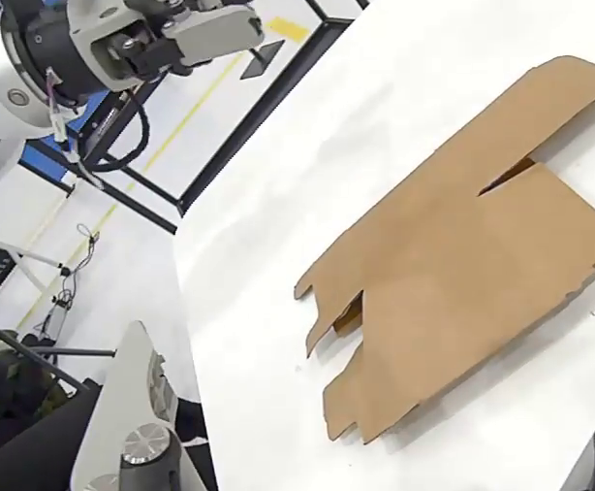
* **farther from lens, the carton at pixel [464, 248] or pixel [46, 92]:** pixel [46, 92]
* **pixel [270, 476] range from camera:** 265 mm
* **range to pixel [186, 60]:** 293 mm
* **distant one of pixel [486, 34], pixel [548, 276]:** pixel [486, 34]
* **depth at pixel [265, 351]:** 329 mm
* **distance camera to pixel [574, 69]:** 237 mm
